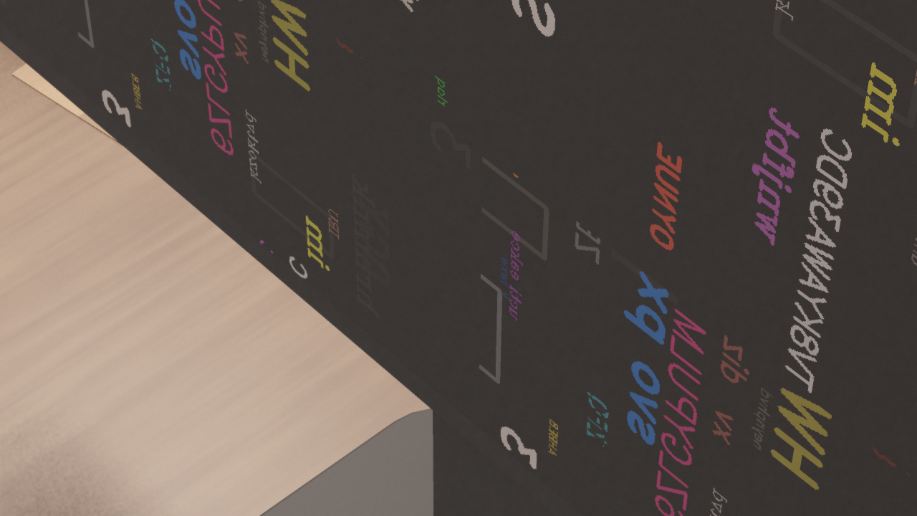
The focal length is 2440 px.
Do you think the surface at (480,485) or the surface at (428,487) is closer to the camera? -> The surface at (480,485).
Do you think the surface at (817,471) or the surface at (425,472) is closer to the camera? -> The surface at (817,471).
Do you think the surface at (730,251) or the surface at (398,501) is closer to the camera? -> The surface at (730,251).
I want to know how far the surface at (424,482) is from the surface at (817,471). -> 32.1 centimetres.
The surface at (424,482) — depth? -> 89.3 centimetres.
